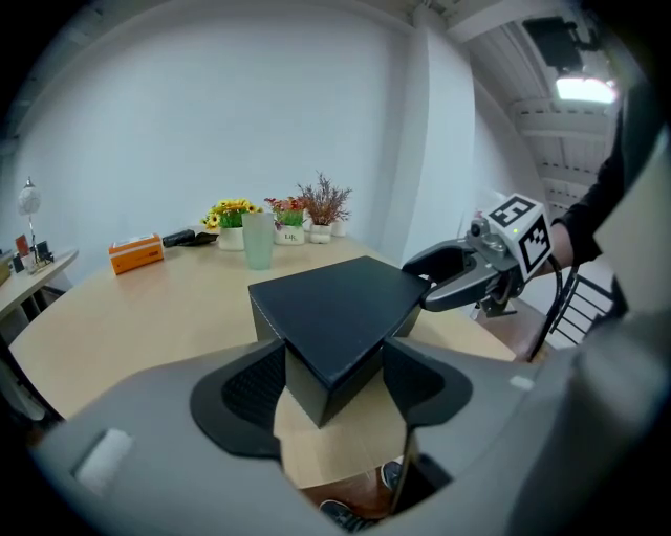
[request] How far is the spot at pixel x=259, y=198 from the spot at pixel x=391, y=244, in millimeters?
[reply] 908 mm
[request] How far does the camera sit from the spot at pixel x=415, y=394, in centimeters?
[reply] 5.7 cm
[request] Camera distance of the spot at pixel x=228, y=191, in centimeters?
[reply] 77.2 cm
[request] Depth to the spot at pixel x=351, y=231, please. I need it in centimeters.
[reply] 109.8 cm
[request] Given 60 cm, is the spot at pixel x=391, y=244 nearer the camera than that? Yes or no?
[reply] No
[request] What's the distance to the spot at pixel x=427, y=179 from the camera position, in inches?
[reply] 31.8 in
